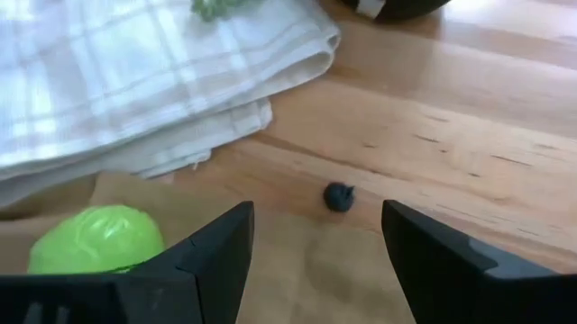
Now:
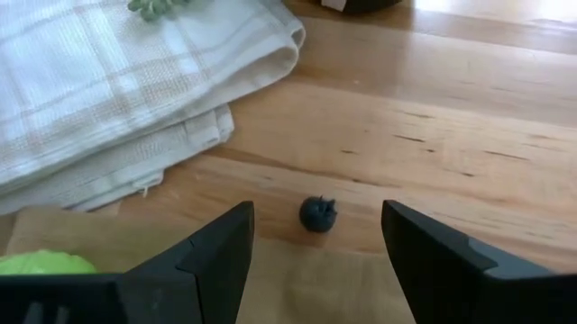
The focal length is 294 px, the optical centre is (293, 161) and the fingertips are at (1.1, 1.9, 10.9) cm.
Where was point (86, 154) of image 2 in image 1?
[151, 131]
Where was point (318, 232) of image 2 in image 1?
[338, 211]
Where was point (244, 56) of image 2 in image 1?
[286, 58]
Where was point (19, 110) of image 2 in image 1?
[102, 92]
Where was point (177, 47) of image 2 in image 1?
[229, 45]
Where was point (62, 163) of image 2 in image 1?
[133, 137]
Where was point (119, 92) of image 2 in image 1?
[181, 81]
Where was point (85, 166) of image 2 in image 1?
[150, 140]
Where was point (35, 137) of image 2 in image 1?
[114, 114]
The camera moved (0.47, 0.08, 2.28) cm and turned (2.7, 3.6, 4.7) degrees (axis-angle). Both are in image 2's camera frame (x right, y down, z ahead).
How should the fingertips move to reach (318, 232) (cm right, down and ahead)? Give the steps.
Match in image 1: (338, 211)
Lens distortion: small
With the camera's turn undone = (338, 211) rotated by (-2.7, -3.6, -4.7) degrees = (324, 222)
Disparity in y = 222 - 232 = -10 px
Pixels from centre = 222 - 161 = 61 px
Depth = (focal length * move down - pixels from centre * move ahead) / disparity = (294 * 0.08 - 61 * 2.28) / (-10) = (23.52 - 139.08) / (-10) = -115.56 / (-10) = 11.6 cm
Right of the camera = (x - centre x) * depth / focal length = (318 - 293) * 11.6 / 294 = 1.0 cm
Down from the camera = (y - centre y) * depth / focal length = (232 - 161) * 11.6 / 294 = 2.8 cm
From the fingertips = (right, down, depth) - fingertips = (1.0, 2.8, 11.6) - (1.1, 1.9, 10.9) = (-0.1, 0.9, 0.7) cm
Would closing now pinch that exact spot? maybe
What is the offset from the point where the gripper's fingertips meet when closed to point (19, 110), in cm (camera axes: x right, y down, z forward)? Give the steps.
Match in image 1: (102, 92)
Lens distortion: small
With the camera's turn undone = (102, 92) rotated by (-2.7, -3.6, -4.7) degrees = (72, 121)
Disparity in x = 72 - 19 = 53 px
Pixels from centre = 72 - 293 = -221 px
Depth = (focal length * move right - pixels from centre * move ahead) / disparity = (294 * 0.47 - (-221) * 2.28) / 53 = (138.18 - (-503.88)) / 53 = 642.06 / 53 = 12.1 cm
Right of the camera ≈ -11.4 cm
Down from the camera ≈ -2.2 cm
From the fingertips = (right, down, depth) - fingertips = (-11.4, -2.2, 12.1) - (1.1, 1.9, 10.9) = (-12.5, -4.1, 1.2) cm
Would closing now pinch that exact spot? no
